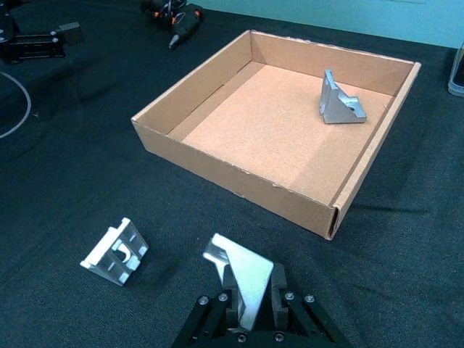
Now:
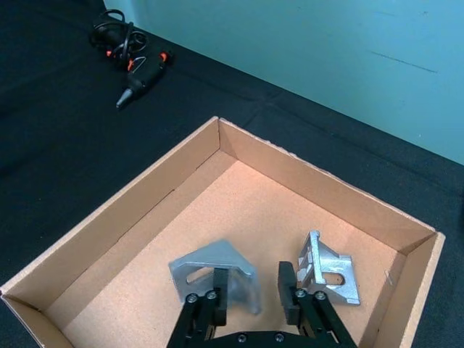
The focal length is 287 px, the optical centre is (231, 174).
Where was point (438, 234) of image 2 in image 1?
[415, 63]
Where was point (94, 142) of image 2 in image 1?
[158, 69]
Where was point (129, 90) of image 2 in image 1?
[177, 35]
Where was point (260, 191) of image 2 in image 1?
[286, 78]
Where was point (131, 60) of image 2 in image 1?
[173, 17]
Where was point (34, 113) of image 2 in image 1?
[109, 60]
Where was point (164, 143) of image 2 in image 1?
hidden
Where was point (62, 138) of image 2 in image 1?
[134, 70]
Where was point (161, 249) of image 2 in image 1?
[222, 113]
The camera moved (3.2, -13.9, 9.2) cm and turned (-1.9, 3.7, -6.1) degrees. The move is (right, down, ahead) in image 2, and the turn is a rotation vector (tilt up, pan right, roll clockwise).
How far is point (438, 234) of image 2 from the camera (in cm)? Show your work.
In image 1: (415, 63)
Lens distortion: small
Corrected for the turn = (415, 63) rotated by (1.9, -3.7, 6.1) degrees = (403, 75)
Disparity in y = 75 - 234 = -159 px
Pixels from centre = 75 - 174 = -99 px
Depth = (focal length × move down - pixels from centre × move ahead) / disparity = (287 × (-13.9) - (-99) × 9.2) / (-159) = (-3989.3 - (-910.8)) / (-159) = -3078.5 / (-159) = 19.4 cm
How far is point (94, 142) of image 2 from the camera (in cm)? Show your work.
In image 1: (158, 69)
Lens distortion: small
Corrected for the turn = (158, 69) rotated by (1.9, -3.7, 6.1) degrees = (149, 48)
Disparity in y = 48 - 142 = -94 px
Pixels from centre = 48 - 174 = -126 px
Depth = (focal length × move down - pixels from centre × move ahead) / disparity = (287 × (-13.9) - (-126) × 9.2) / (-94) = (-3989.3 - (-1159.2)) / (-94) = -2830.1 / (-94) = 30.1 cm
